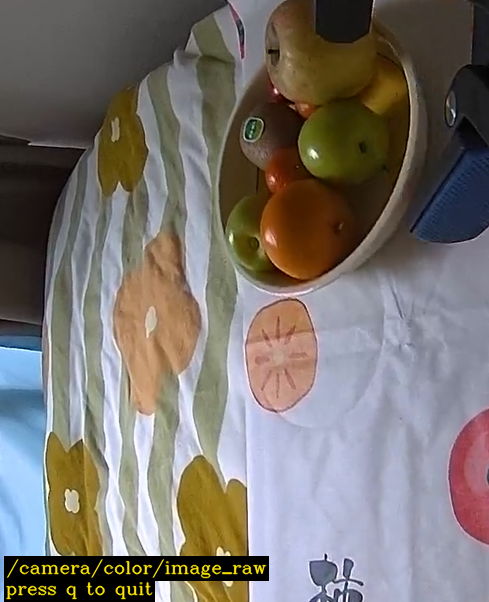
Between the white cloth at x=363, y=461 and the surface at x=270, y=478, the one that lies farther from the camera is the surface at x=270, y=478.
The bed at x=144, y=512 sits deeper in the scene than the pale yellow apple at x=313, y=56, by 0.63m.
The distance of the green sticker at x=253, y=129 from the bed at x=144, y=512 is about 0.73m.
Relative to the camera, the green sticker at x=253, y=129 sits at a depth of 0.44m.
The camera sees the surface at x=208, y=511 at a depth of 0.81m.
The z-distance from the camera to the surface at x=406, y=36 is 0.39m.
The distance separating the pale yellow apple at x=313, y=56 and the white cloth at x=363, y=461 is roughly 0.25m.
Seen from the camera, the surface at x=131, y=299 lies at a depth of 1.08m.
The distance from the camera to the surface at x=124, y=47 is 1.27m.
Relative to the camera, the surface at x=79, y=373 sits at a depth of 1.22m.
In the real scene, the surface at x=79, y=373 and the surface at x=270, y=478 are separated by 0.84m, point to point.
